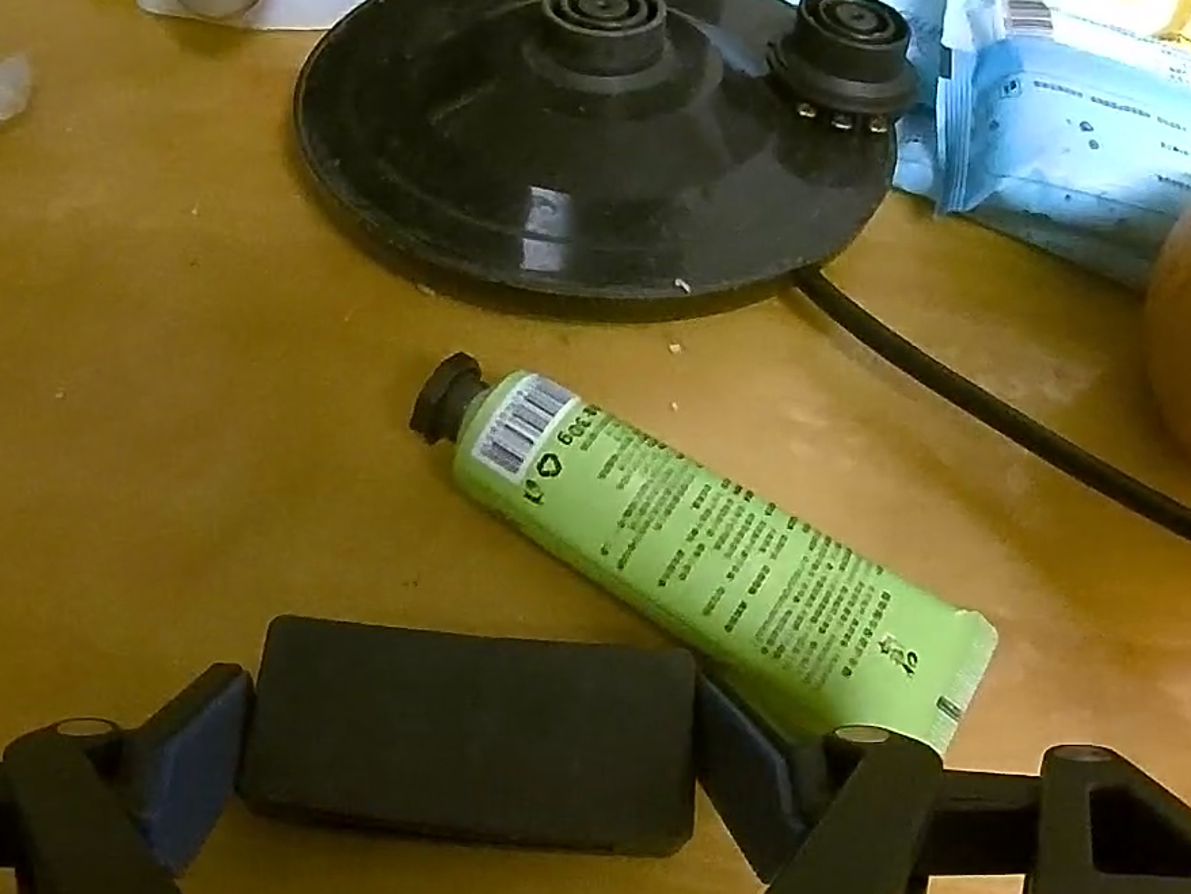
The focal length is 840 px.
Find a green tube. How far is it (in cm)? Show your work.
Location: (707, 550)
Endpoints: (655, 624), (733, 481)
Span in pixels = √((733 − 655)² + (624 − 481)²) = 163 px
True span ≈ 2.6 cm
Distance from the camera = focal length × true span / span in pixels = 840 × 2.6 / 163 = 13.4 cm
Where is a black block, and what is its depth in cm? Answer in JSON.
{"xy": [465, 753], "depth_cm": 11.3}
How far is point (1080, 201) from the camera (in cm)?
16.1
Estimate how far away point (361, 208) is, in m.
0.17
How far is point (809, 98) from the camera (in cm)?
17.3
